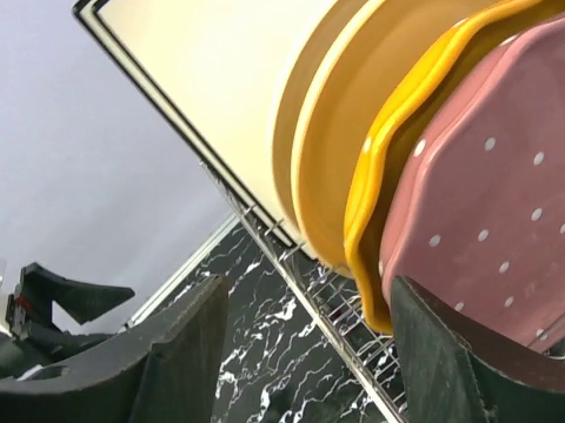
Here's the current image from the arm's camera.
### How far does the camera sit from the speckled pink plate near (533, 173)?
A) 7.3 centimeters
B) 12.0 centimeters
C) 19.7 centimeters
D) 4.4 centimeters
C

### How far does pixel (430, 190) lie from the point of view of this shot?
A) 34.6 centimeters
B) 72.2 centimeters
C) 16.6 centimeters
C

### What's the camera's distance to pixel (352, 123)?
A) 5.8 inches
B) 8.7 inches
B

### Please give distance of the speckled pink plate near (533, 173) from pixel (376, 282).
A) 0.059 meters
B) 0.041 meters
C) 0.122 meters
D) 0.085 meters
D

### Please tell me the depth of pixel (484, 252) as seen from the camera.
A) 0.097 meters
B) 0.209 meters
B

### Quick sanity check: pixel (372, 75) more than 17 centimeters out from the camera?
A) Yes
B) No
A

